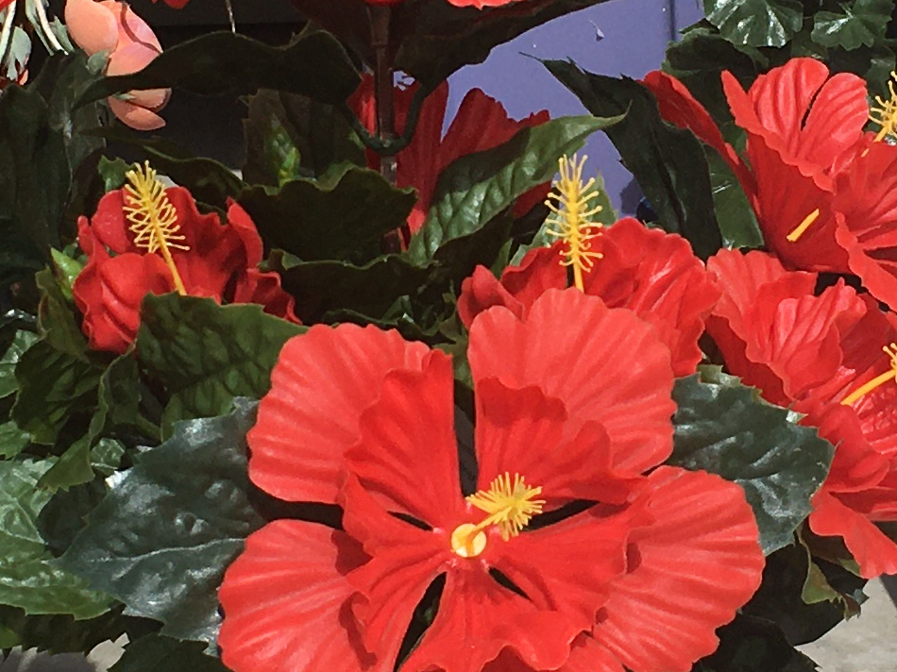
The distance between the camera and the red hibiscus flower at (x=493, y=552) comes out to 1.171 m.
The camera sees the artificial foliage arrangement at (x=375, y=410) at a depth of 1.163 m.
